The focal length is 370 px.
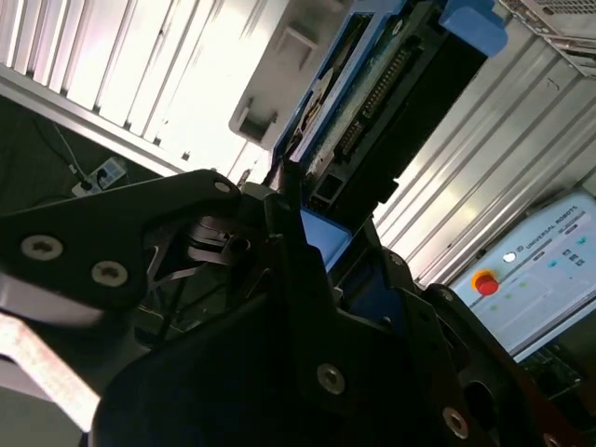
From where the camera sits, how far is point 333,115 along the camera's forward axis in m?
0.140

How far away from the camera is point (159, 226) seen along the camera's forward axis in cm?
8.6

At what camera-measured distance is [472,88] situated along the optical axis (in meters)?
0.445

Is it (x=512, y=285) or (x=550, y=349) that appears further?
(x=550, y=349)

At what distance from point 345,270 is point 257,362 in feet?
0.235

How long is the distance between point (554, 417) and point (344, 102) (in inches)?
4.36

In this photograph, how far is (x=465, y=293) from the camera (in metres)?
0.554

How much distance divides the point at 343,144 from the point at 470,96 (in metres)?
0.402

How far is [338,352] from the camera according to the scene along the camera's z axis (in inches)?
2.76

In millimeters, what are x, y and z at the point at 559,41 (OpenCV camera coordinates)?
(276, -189, 383)

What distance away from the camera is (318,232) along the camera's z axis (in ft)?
0.407

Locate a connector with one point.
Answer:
(377, 93)

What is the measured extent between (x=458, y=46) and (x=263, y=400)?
0.340 ft

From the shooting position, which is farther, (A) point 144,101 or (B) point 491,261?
(B) point 491,261

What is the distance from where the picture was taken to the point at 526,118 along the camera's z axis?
46.3cm

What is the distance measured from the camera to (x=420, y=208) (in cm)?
52.8

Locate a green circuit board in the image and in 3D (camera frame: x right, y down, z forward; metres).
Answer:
(358,70), at (0.023, -0.055, 0.134)

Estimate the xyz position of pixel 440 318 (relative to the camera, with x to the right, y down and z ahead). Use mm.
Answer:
(44, 29, 112)

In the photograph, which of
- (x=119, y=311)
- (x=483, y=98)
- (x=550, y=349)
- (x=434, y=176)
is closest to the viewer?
(x=119, y=311)
